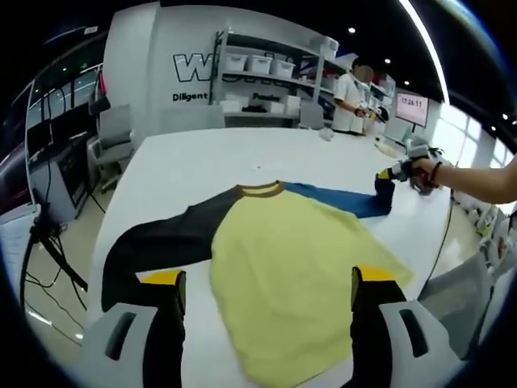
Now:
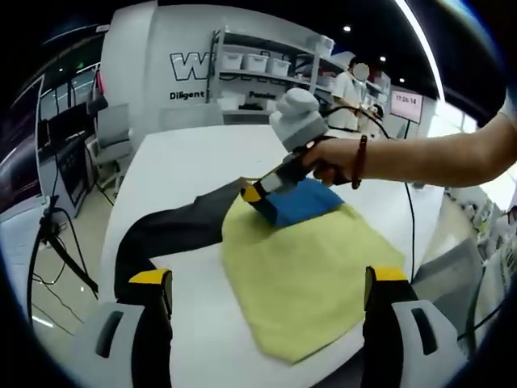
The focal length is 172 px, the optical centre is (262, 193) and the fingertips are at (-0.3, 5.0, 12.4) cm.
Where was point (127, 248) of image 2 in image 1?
[114, 261]
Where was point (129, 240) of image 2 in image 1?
[117, 252]
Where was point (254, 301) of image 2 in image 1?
[242, 324]
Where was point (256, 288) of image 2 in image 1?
[245, 310]
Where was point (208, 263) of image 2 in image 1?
[196, 281]
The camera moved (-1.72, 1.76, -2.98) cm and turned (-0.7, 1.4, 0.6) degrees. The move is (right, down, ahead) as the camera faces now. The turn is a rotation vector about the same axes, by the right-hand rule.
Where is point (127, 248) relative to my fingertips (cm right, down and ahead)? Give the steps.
Same point in image 1: (114, 261)
Lens distortion: too large to triangulate
Depth ≈ 22.5 cm
Right of the camera ≈ -24.2 cm
Down from the camera ≈ 9.8 cm
From the fingertips = (right, down, depth) - fingertips = (-24.2, 9.8, 22.5) - (-0.3, 5.0, 12.4) = (-23.9, 4.8, 10.1) cm
Between the fingers? no
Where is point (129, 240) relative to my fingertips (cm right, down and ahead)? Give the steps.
Same point in image 1: (117, 252)
Lens distortion: too large to triangulate
Depth ≈ 23.7 cm
Right of the camera ≈ -24.4 cm
Down from the camera ≈ 8.6 cm
From the fingertips = (right, down, depth) - fingertips = (-24.4, 8.6, 23.7) - (-0.3, 5.0, 12.4) = (-24.1, 3.6, 11.3) cm
Between the fingers? no
